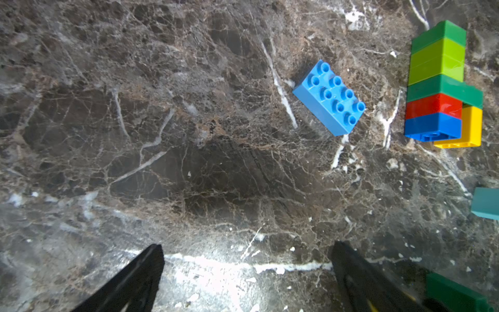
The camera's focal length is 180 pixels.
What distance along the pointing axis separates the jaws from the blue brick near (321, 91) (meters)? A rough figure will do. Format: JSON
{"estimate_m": 0.10}
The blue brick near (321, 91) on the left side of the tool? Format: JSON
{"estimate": false}
